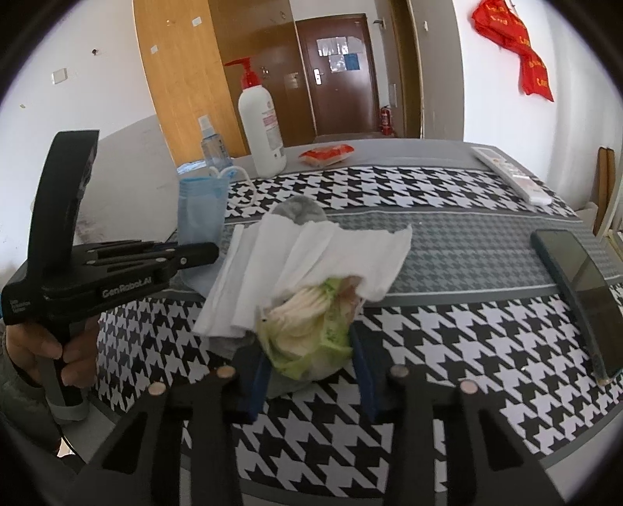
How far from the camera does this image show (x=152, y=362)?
5.63 inches

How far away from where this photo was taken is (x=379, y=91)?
2770 millimetres

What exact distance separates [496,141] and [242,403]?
1520 mm

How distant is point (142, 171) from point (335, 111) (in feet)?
12.211

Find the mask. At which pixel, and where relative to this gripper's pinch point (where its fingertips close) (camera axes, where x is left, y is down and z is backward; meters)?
[201,210], offset (0.089, -0.080, -0.043)

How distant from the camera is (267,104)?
0.953ft

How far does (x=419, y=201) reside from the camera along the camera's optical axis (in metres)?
0.237

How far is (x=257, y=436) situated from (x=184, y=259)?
0.132m

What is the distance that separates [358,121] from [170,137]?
289.0 centimetres

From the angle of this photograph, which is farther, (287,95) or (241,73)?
(287,95)

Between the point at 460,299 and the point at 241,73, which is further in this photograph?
the point at 241,73

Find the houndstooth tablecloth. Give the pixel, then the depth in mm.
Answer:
(448, 339), 123 mm

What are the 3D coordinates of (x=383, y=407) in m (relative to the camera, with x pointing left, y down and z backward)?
(-0.023, 0.045, -0.064)

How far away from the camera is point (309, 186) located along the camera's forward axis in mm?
303

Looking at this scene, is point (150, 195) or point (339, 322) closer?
point (339, 322)

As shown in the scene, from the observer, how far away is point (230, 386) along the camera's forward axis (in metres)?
0.072

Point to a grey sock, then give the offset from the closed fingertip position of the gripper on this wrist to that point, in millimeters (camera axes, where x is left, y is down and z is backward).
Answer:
(300, 208), offset (12, -90, -95)

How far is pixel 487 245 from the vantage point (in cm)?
17.1

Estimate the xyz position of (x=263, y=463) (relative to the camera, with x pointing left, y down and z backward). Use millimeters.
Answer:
(25, 103, -89)

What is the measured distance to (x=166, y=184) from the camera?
0.263m

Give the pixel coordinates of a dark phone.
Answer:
(576, 288)
